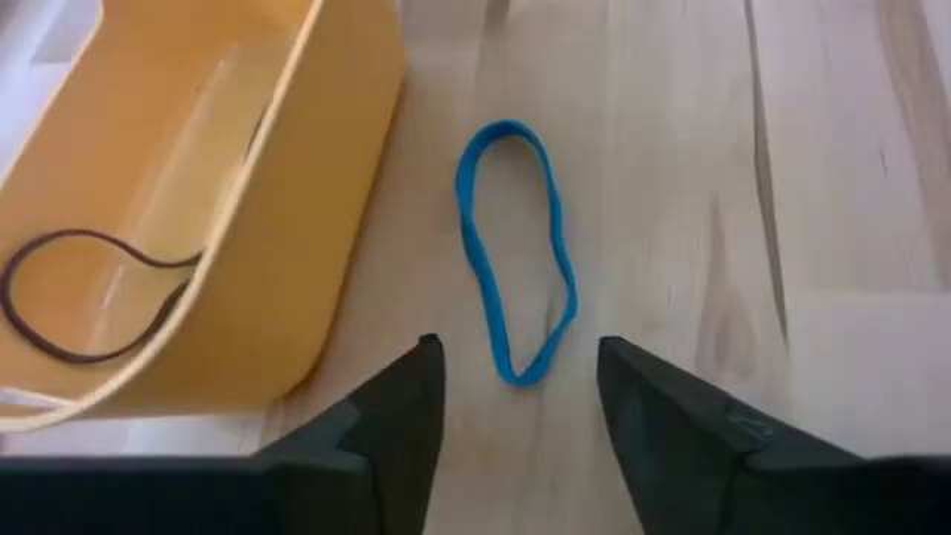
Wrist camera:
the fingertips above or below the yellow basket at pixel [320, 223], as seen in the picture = below
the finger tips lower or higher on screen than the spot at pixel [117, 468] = higher
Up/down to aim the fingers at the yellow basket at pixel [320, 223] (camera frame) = up
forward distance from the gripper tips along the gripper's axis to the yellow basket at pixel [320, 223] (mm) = 16
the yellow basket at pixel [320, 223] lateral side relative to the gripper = left
